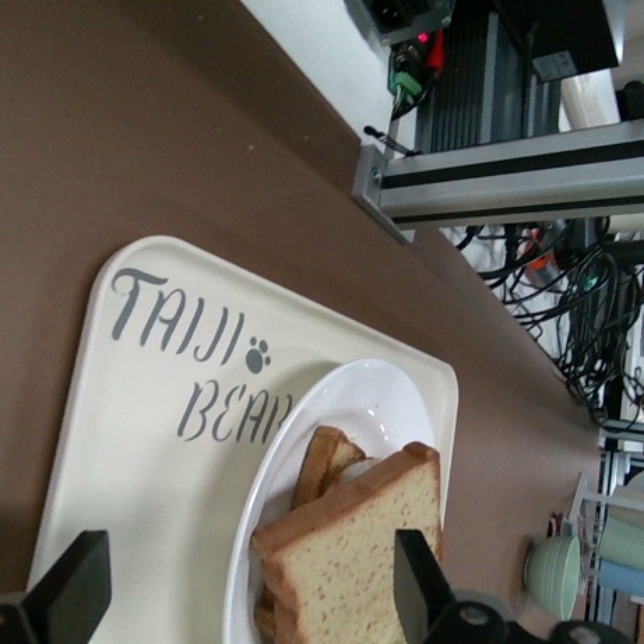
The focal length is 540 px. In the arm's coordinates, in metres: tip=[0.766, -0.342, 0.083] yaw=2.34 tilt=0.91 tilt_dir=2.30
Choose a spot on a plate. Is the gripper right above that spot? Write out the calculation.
Plate: pixel (368, 397)
Spot straight below the gripper: (92, 483)
Gap right in the picture ≈ 0.182 m
Gap up in the picture ≈ 0.004 m
Picture right, in the arm's axes = (cos(yaw), sin(yaw)) = (cos(2.34), sin(2.34)) = (-0.696, 0.718)
Picture up, in the arm's axes = (-sin(yaw), cos(yaw)) = (-0.718, -0.696)
Move = gap right · picture right + gap up · picture up = 0.182 · (-0.696, 0.718) + 0.004 · (-0.718, -0.696) = (-0.130, 0.128) m
Target = tip + move = (0.766, -0.342) + (-0.130, 0.128) = (0.636, -0.214) m
Distance to move = √((-0.130)² + 0.128²) = 0.182 m
Lined up (within 0.02 m)? 0.182 ≥ 0.02, so no
